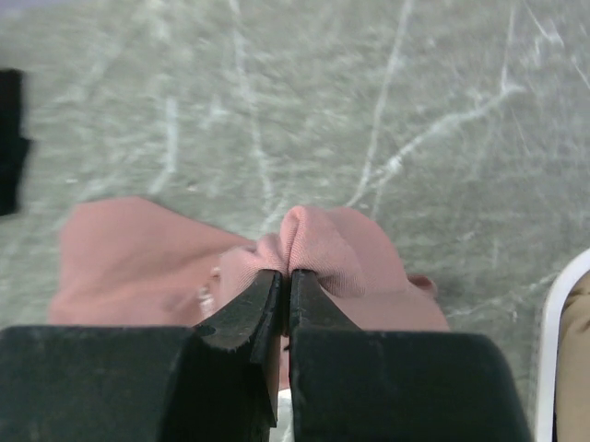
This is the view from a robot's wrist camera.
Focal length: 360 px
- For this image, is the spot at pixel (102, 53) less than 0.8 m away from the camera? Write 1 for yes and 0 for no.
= 1
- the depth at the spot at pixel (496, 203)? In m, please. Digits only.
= 0.354
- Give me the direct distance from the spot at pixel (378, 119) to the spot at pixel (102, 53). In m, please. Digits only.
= 0.389
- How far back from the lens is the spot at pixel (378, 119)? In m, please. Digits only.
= 0.394
